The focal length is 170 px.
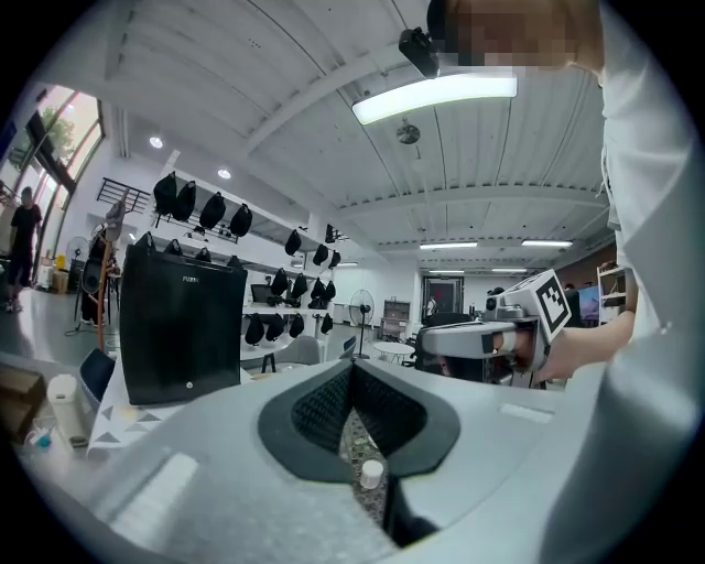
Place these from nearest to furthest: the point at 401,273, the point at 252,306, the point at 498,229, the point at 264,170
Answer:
1. the point at 252,306
2. the point at 264,170
3. the point at 498,229
4. the point at 401,273

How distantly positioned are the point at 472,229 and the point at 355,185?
9.409ft

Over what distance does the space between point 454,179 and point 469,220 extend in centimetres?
140.8

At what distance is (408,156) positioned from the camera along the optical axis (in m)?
1.74

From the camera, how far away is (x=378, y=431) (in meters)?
0.07

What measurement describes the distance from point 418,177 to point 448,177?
456 millimetres

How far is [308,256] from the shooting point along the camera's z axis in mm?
2525

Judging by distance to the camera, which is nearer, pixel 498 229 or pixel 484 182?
pixel 484 182

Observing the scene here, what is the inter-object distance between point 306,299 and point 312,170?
1.91m

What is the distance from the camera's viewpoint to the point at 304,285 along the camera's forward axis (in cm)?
170.0

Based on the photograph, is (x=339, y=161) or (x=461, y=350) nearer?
(x=461, y=350)

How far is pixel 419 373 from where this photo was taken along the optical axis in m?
0.08

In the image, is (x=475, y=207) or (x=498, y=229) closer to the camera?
(x=475, y=207)

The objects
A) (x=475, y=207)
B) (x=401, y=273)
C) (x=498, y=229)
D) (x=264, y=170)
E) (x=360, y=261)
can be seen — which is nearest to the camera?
(x=264, y=170)

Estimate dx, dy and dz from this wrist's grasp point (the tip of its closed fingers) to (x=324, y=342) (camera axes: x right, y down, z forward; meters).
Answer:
(-0.375, 0.822, 2.066)

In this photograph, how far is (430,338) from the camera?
163 millimetres

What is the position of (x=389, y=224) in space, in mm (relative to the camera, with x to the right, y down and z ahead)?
(906, -1290, 3747)

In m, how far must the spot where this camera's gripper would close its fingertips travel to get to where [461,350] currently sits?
0.11

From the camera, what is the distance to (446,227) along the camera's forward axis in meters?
3.43

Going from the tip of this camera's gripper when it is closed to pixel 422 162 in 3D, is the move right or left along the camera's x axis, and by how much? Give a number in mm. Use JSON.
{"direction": "right", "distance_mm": 739}

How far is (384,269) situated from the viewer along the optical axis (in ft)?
18.94

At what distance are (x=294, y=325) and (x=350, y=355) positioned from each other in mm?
648

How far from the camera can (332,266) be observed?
219.8 cm

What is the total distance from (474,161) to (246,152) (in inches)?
111.71

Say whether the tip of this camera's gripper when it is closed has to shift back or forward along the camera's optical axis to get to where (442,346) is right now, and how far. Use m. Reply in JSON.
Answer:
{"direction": "forward", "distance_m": 0.043}

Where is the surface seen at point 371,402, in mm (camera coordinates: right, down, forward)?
(12, 73, 83)

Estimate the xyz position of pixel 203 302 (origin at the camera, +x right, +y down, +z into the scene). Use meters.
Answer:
(-0.481, 0.078, 0.431)
